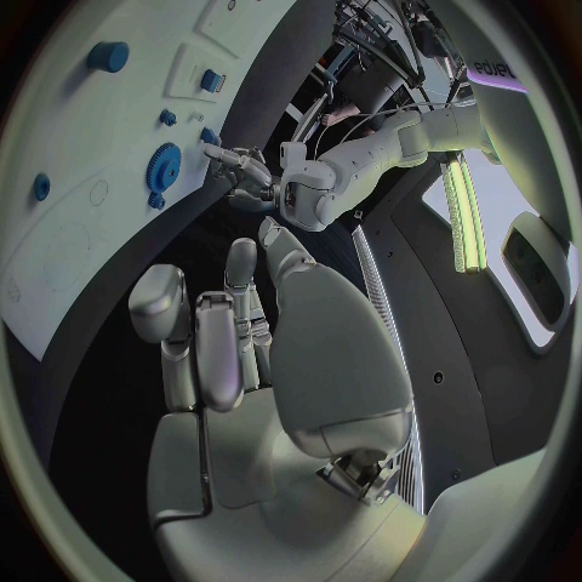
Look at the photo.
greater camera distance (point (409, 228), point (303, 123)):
point (409, 228)
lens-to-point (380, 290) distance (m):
1.83
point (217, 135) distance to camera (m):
0.25
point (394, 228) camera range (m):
1.97
